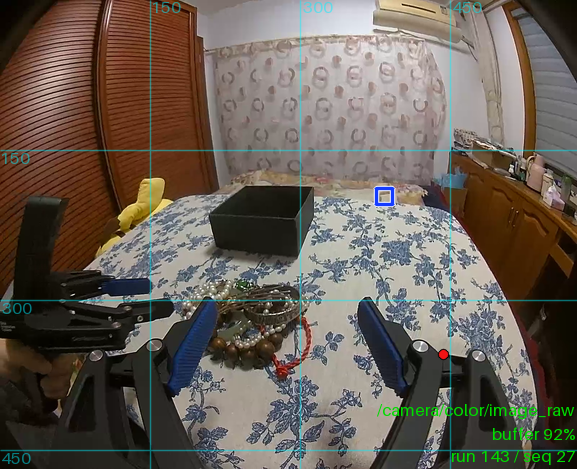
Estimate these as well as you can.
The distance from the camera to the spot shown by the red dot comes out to 6.4 centimetres.
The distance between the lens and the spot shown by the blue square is 119.2 centimetres.
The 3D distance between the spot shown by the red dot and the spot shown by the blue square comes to 127.8 centimetres.
